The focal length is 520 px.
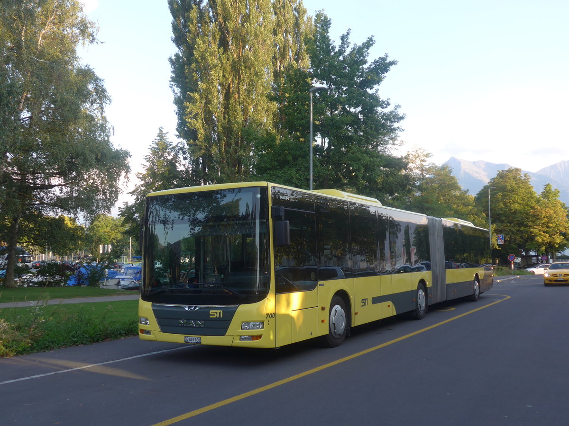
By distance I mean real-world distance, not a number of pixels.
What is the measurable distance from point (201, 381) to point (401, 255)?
25.9ft

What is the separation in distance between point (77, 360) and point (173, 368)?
2.10 meters

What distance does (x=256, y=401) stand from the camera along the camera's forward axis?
6.07 meters

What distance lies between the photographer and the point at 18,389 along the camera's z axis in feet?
22.7

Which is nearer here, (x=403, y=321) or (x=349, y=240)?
(x=349, y=240)

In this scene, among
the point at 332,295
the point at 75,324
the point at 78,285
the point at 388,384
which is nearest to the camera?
the point at 388,384

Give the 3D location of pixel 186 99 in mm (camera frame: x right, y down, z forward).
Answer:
(-6974, -8089, 36812)

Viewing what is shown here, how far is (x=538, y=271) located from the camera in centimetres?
5406

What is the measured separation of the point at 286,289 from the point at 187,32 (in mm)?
33978

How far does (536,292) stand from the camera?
2616cm

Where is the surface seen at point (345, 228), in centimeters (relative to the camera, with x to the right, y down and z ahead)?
(129, 33, 1084)

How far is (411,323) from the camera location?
13898 mm

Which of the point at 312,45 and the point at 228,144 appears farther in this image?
the point at 228,144

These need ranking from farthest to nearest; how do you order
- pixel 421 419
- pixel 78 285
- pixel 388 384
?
pixel 78 285 > pixel 388 384 > pixel 421 419

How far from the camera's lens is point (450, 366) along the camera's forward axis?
797 centimetres

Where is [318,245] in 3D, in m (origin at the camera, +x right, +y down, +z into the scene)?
(0.63, 0.60, 9.58)

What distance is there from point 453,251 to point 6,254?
2489 cm

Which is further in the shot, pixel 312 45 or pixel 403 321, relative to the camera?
pixel 312 45

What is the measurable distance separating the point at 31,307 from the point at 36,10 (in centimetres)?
1704

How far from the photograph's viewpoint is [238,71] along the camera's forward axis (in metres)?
35.2

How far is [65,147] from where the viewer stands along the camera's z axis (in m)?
25.3

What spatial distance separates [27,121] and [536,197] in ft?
218

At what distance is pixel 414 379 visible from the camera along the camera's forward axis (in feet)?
23.3
